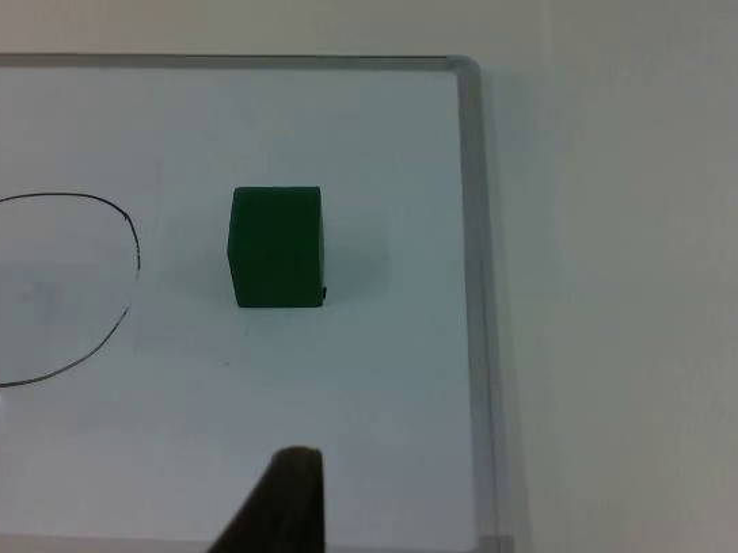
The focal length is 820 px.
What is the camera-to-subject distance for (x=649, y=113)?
1.878 feet

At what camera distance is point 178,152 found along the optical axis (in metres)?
0.55

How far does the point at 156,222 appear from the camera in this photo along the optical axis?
0.51 metres

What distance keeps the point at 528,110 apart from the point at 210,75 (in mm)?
230

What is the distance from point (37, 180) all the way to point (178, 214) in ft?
0.34

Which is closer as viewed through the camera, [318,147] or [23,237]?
[23,237]

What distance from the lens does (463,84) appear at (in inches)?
23.28

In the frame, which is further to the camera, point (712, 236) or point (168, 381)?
point (712, 236)

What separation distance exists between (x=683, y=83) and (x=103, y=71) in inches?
16.43

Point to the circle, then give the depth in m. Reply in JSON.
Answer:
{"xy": [34, 289], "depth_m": 0.482}

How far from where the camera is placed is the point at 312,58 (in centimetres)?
61.5

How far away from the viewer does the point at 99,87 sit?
601mm

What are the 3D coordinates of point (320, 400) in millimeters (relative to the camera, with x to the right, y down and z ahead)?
(-25, 65, 430)

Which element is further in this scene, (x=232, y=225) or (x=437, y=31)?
(x=437, y=31)

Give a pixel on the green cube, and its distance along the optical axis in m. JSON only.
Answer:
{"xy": [277, 246], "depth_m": 0.430}

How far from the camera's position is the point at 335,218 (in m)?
0.51

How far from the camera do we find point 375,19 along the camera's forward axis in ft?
2.15

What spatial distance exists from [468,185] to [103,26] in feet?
1.09

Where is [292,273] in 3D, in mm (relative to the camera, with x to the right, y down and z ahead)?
(-41, -2, 442)
